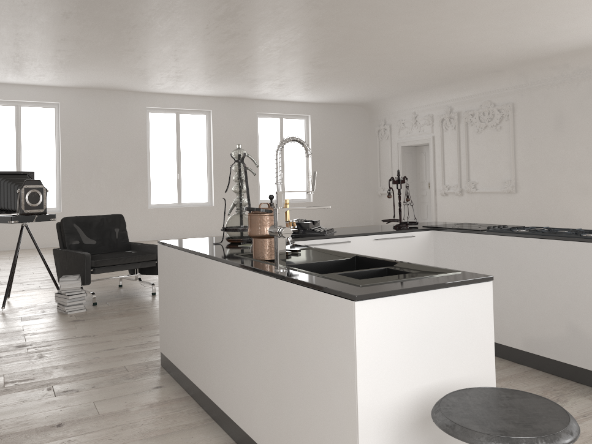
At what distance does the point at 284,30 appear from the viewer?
8624mm

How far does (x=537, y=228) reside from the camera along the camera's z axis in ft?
13.2

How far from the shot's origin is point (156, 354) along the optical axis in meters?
4.21

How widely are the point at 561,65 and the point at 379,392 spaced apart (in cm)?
1139

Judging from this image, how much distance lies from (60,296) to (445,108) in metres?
11.3

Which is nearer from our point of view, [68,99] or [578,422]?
[578,422]

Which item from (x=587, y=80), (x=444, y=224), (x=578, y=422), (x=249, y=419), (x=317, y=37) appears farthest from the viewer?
(x=587, y=80)

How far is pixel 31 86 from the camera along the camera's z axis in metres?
12.5

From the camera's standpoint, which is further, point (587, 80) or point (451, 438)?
point (587, 80)

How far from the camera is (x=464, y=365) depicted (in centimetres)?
200

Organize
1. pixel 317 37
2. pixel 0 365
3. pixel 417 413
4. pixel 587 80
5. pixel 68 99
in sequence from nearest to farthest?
pixel 417 413 < pixel 0 365 < pixel 317 37 < pixel 587 80 < pixel 68 99

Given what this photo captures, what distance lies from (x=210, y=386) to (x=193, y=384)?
313 millimetres

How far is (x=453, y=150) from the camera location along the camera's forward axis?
14181 millimetres

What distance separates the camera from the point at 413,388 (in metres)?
1.89

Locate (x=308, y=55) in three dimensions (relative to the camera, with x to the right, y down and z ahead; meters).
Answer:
(0.24, -3.23, 10.29)

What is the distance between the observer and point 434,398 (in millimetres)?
1939

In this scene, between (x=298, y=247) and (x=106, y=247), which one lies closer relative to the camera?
(x=298, y=247)

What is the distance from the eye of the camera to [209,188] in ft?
48.8

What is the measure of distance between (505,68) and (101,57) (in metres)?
8.62

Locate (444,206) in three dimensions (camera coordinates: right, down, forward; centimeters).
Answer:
(401, -43, 1460)

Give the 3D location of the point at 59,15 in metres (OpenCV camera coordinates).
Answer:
(-3.40, -2.97, 7.59)

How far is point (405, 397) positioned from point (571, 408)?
1.67 m

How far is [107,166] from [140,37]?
17.5ft
